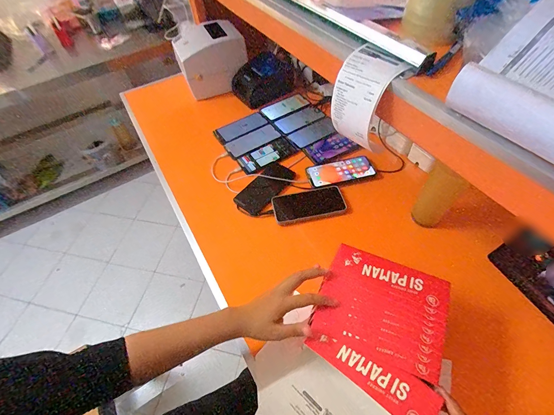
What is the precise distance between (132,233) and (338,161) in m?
1.407

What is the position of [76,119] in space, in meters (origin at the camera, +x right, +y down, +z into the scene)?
(-1.393, -0.612, 1.929)

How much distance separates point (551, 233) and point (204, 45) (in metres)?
0.971

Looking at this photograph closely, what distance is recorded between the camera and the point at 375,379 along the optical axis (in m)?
0.357

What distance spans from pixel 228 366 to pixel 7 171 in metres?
1.630

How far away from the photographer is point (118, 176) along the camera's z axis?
198.2 cm

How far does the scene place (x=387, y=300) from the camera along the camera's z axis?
16.71 inches

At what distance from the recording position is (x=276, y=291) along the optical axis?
43.0 centimetres

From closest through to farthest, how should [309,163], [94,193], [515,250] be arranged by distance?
[515,250] → [309,163] → [94,193]

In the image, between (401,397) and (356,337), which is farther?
(356,337)

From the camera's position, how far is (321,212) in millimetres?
654

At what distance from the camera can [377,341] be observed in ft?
1.276

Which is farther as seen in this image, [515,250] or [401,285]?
[515,250]

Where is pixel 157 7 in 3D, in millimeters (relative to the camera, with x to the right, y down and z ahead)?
(-723, -1211, 1686)

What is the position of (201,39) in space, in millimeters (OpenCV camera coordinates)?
(-237, -529, 877)

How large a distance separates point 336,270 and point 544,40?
1.200ft

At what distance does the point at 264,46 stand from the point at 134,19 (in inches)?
47.18

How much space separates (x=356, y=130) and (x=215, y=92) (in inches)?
27.06

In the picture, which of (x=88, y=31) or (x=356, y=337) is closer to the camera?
(x=356, y=337)

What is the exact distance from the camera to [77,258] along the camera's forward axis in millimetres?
1606

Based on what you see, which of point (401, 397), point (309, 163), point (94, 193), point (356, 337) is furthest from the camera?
point (94, 193)

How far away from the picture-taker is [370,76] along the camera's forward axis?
391 mm

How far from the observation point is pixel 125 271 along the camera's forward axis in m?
1.542
